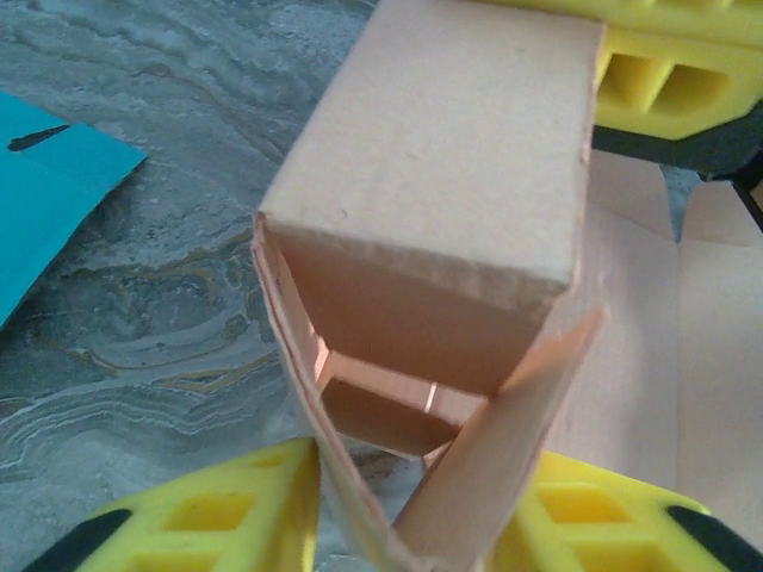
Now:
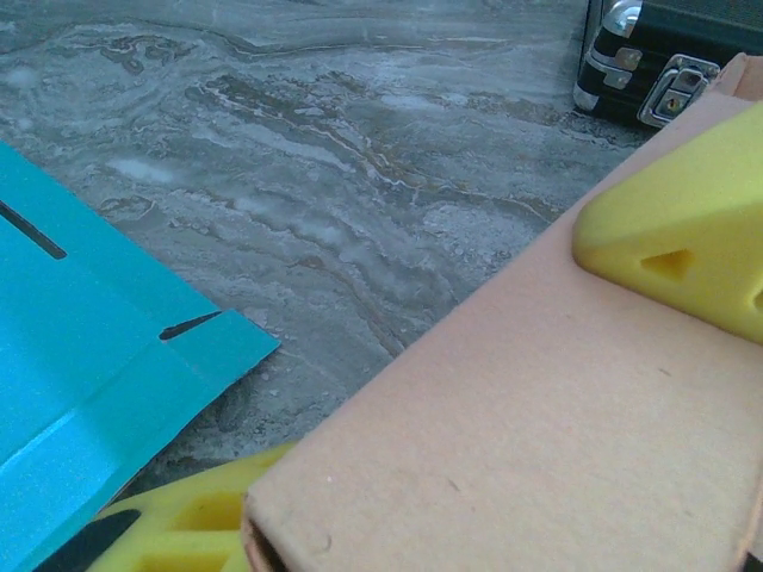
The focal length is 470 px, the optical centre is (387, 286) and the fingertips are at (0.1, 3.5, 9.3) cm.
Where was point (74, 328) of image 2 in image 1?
out of view
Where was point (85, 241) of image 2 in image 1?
out of view
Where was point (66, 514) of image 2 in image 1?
out of view
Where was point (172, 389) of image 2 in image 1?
[45, 200]
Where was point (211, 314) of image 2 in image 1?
[59, 127]
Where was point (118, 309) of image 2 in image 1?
out of view
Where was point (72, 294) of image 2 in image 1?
out of view
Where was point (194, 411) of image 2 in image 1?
[76, 222]
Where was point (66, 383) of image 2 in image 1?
out of view
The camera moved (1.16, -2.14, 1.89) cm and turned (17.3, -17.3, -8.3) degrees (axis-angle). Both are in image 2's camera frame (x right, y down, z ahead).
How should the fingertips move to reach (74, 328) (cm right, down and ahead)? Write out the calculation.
Same point in image 1: out of view, so can't triangulate
Depth ≈ 13.9 cm
Right of the camera = (x - centre x) * depth / focal length = (74 - 387) * 13.9 / 470 = -9.3 cm
Down from the camera = (y - centre y) * depth / focal length = (328 - 286) * 13.9 / 470 = 1.2 cm
Offset = (right, down, depth) - fingertips = (-9.3, 1.2, 13.9) - (0.1, 3.5, 9.3) = (-9.4, -2.3, 4.6) cm
Would closing now pinch that exact spot? no
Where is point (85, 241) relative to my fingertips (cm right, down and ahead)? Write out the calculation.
Same point in image 1: out of view, so can't triangulate
Depth ≈ 16.3 cm
Right of the camera = (x - centre x) * depth / focal length = (85 - 387) * 16.3 / 470 = -10.5 cm
Down from the camera = (y - centre y) * depth / focal length = (241 - 286) * 16.3 / 470 = -1.6 cm
Offset = (right, down, depth) - fingertips = (-10.5, -1.6, 16.3) - (0.1, 3.5, 9.3) = (-10.6, -5.1, 7.0) cm
Would closing now pinch that exact spot? no
